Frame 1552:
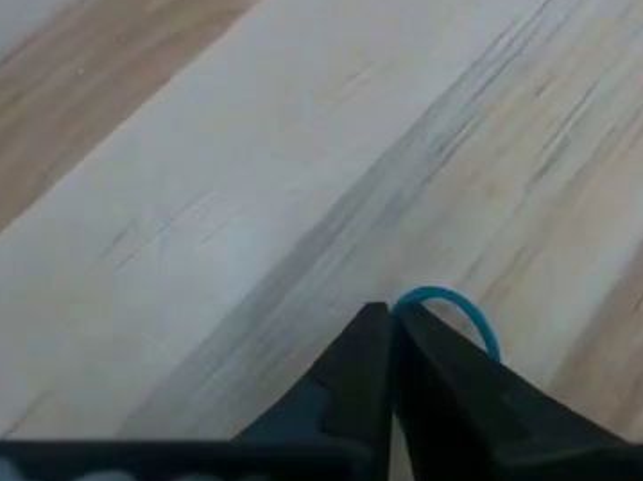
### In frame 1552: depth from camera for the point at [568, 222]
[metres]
Depth: 0.112 meters.

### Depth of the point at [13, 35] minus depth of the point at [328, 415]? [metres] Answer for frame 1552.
It's 0.054 meters farther away.

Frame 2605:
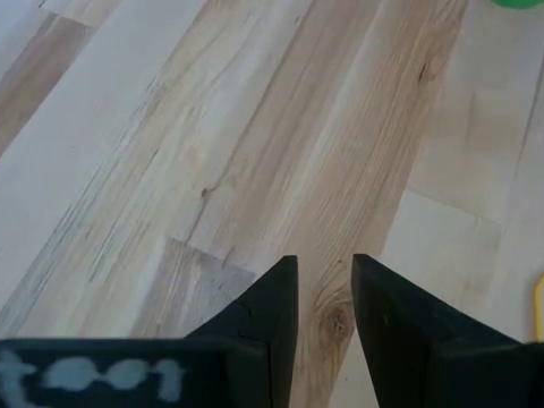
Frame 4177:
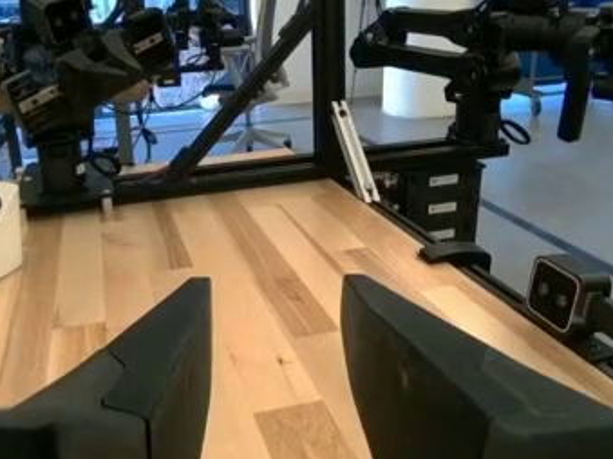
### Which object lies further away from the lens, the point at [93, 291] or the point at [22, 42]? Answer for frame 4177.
I'd go with the point at [22, 42].

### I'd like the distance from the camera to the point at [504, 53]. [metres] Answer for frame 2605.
Estimated at 0.178 meters.

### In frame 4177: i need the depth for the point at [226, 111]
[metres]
I'd say 0.763 meters.

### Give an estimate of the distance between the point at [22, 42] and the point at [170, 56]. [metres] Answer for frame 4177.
Roughly 0.181 meters.

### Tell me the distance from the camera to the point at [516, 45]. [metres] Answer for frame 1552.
About 0.118 meters.

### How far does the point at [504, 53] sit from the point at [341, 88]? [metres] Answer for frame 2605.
Just about 0.086 meters.

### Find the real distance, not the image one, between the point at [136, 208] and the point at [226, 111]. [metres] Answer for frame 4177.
approx 0.175 meters

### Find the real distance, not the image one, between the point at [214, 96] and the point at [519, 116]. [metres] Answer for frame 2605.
approx 0.145 meters

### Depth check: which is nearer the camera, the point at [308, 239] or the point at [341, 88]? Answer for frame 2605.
I'd say the point at [308, 239].

